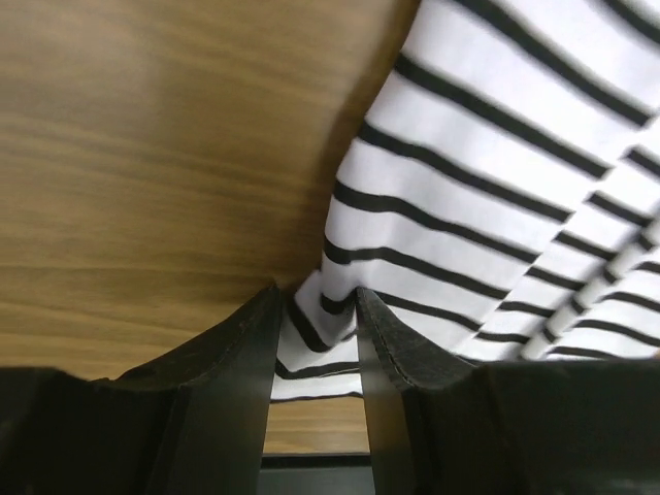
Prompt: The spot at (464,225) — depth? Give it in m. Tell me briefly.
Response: About 0.137 m from the camera.

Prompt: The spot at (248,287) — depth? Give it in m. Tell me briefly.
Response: About 0.146 m from the camera.

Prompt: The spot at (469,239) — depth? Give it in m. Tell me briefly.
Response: About 0.141 m from the camera.

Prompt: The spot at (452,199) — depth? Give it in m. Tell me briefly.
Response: About 0.130 m from the camera.

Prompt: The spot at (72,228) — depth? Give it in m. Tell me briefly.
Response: About 0.119 m from the camera.

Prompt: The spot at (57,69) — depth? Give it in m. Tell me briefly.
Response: About 0.093 m from the camera.

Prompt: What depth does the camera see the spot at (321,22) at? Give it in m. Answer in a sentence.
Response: The camera is 0.097 m from the spot at (321,22).

